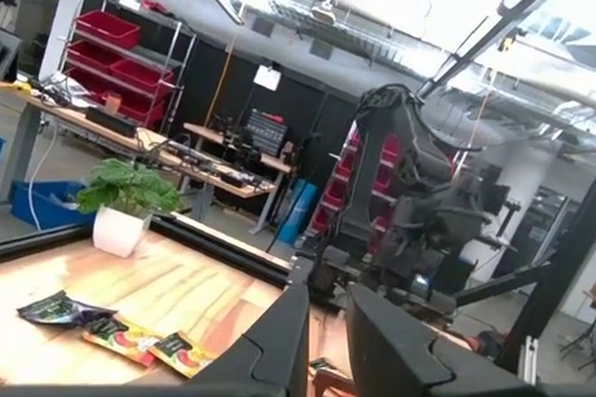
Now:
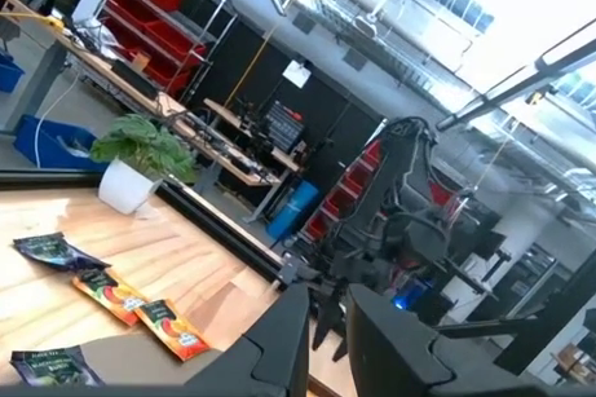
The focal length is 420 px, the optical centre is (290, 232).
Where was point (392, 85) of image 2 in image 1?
[363, 66]
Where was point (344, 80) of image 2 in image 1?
[315, 73]
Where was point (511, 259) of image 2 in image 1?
[521, 207]
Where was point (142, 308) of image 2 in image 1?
[156, 345]
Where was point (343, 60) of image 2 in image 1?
[310, 53]
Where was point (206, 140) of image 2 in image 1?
[192, 164]
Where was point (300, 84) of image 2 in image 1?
[273, 87]
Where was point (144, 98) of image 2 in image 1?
[123, 138]
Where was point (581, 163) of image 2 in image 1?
[568, 97]
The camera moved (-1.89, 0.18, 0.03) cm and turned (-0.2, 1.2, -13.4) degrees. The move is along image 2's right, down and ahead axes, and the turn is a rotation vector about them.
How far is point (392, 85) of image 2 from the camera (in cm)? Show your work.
Same point in image 1: (363, 66)
Lens distortion: small
With the camera's turn undone = (363, 66) rotated by (0.2, -1.2, 13.4) degrees = (391, 85)
Disparity in x = 391 − 392 = -1 px, too small to triangulate
Depth ≈ 455.3 cm
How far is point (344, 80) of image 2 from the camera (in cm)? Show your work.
Same point in image 1: (315, 73)
Lens distortion: small
With the camera's turn undone = (315, 73) rotated by (0.2, -1.2, 13.4) degrees = (343, 81)
Disparity in x = 343 − 344 = -1 px, too small to triangulate
Depth ≈ 460.3 cm
